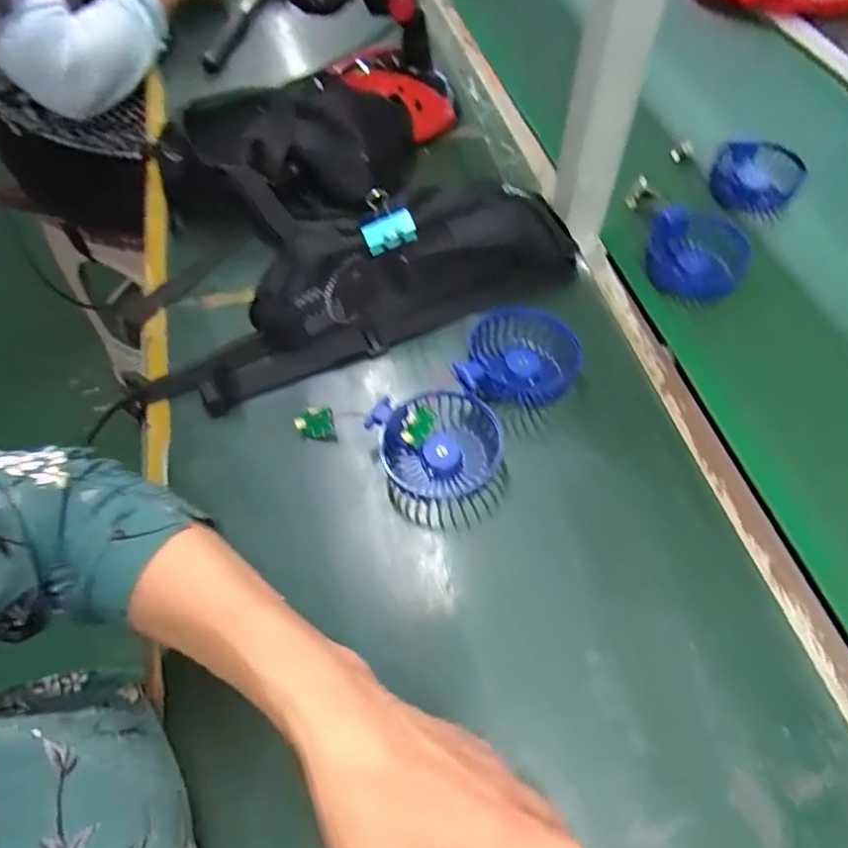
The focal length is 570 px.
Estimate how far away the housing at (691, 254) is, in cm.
53.9
